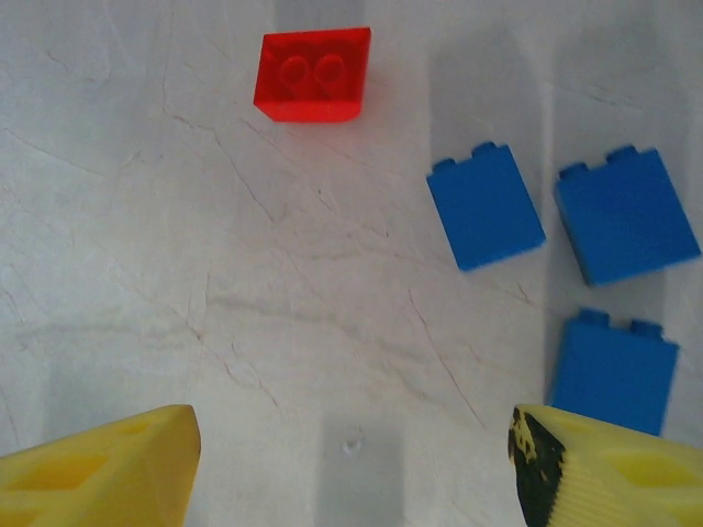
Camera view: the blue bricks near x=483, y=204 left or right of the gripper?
right
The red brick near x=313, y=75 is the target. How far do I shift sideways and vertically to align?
1.5 centimeters to the left, then 6.4 centimeters up
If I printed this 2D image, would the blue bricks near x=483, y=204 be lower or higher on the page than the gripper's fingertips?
higher
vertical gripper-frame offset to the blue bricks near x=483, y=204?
2.3 centimeters up
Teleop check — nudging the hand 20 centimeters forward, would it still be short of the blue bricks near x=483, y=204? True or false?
false
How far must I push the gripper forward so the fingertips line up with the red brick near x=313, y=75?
12.4 centimeters
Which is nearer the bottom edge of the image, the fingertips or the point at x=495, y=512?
the point at x=495, y=512
